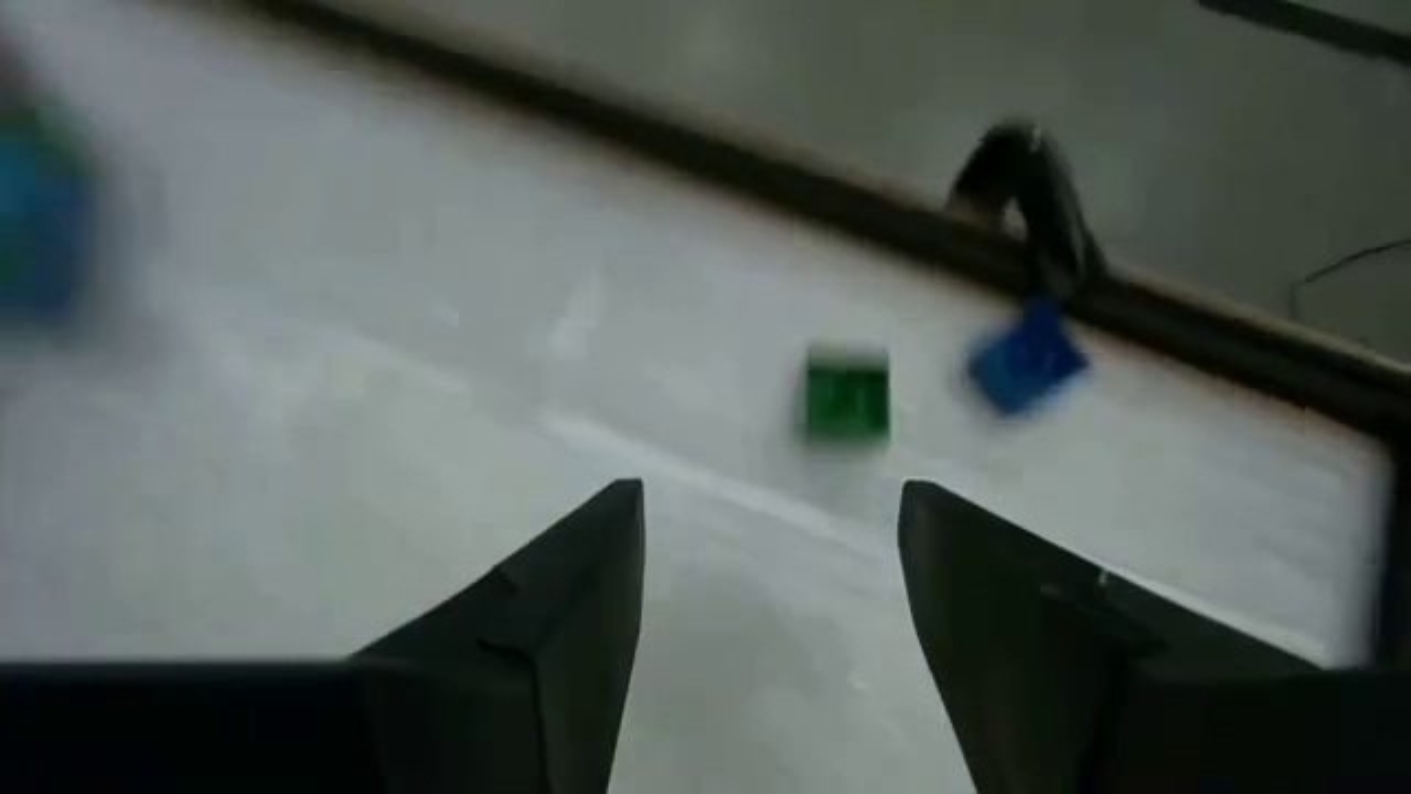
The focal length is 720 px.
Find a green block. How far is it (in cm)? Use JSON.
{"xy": [845, 395], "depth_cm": 27.7}
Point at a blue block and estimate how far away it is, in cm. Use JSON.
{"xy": [1021, 360], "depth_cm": 27.1}
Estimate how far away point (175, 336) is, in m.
0.295
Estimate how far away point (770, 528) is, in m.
0.278
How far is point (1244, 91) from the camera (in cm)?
120.9
